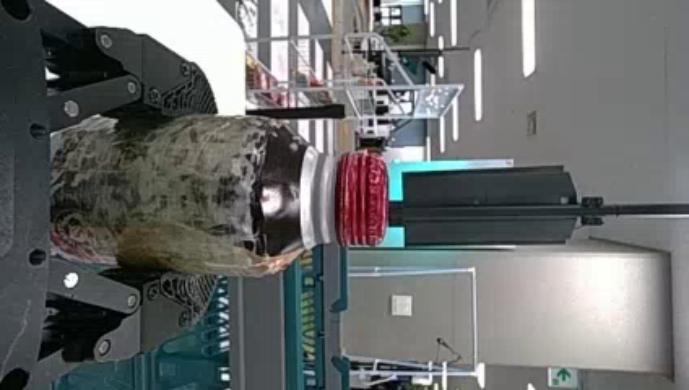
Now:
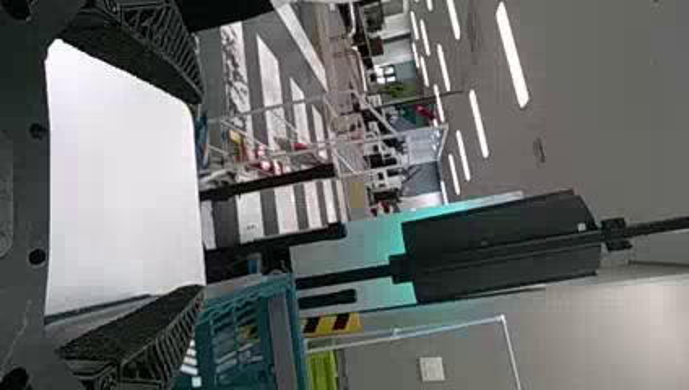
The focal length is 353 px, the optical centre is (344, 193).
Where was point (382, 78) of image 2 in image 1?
[387, 19]
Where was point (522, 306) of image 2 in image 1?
[489, 261]
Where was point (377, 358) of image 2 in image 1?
[354, 290]
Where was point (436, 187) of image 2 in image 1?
[421, 142]
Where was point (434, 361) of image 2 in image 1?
[405, 299]
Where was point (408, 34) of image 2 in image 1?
out of view
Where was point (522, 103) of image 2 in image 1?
[526, 73]
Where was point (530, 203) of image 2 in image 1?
[523, 173]
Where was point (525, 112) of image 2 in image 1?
[527, 83]
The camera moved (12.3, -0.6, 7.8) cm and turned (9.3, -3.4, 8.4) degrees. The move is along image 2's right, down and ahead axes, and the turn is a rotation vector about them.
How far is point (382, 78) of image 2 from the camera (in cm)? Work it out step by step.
Match in image 1: (387, 19)
Lens distortion: small
Corrected for the turn = (387, 19) rotated by (-9.3, 3.4, -8.4) degrees = (384, 79)
Shift in x = 384 − 382 = 2 px, too small to triangulate
Estimated depth ≈ 855.9 cm
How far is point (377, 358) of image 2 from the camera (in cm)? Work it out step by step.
Match in image 1: (354, 290)
Lens distortion: small
Corrected for the turn = (354, 290) rotated by (-9.3, 3.4, -8.4) degrees = (396, 351)
Shift in x = 396 − 377 = 19 px
Pixels from centre = 396 − 344 = 52 px
Depth = (focal length × move right − pixels from centre × move ahead) ÷ shift = (353 × 12.3 − 52 × 7.8) ÷ 19 = (4341.9 − 405.6) ÷ 19 = 3936.3 ÷ 19 = 207.2 cm
